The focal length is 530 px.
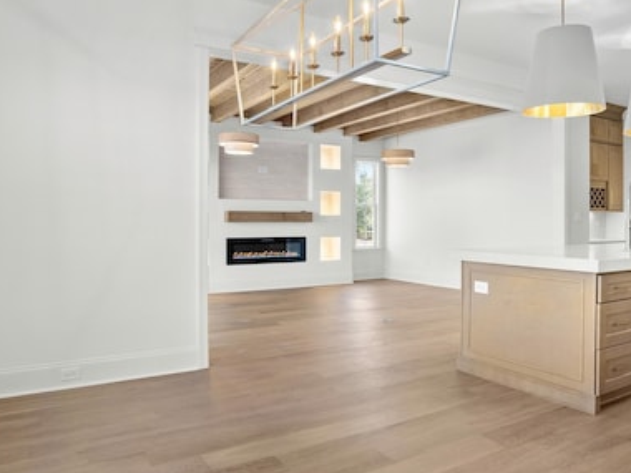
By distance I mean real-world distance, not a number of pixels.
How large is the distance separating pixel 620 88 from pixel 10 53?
6.97m

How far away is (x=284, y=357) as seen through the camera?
4538mm

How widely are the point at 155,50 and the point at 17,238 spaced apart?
5.38ft

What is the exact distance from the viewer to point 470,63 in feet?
18.7

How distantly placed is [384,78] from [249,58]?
4.36ft

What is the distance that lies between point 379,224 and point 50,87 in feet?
24.3

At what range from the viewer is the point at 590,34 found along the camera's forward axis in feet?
11.1

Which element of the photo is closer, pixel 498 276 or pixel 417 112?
pixel 498 276

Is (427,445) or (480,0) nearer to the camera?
(427,445)

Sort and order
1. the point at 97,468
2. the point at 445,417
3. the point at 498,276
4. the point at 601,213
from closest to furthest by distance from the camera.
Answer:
the point at 97,468 < the point at 445,417 < the point at 498,276 < the point at 601,213

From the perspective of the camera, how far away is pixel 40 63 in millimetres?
3570

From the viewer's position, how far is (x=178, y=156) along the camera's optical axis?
4.06 m

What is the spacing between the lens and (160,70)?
395 centimetres

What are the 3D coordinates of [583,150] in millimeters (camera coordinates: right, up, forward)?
(3540, 1145, 6866)

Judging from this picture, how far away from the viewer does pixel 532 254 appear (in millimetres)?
3575

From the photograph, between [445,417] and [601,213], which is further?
[601,213]

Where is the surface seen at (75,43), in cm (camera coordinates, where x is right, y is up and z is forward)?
(-167, 135, 367)

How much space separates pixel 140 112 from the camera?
12.8ft

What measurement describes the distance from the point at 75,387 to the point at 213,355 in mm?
1157

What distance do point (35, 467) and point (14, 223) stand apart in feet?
5.43

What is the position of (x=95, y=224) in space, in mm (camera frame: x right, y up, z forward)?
(-1557, 89, 3797)

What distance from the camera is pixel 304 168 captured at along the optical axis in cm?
918

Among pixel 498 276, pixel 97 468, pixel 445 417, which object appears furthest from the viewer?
pixel 498 276
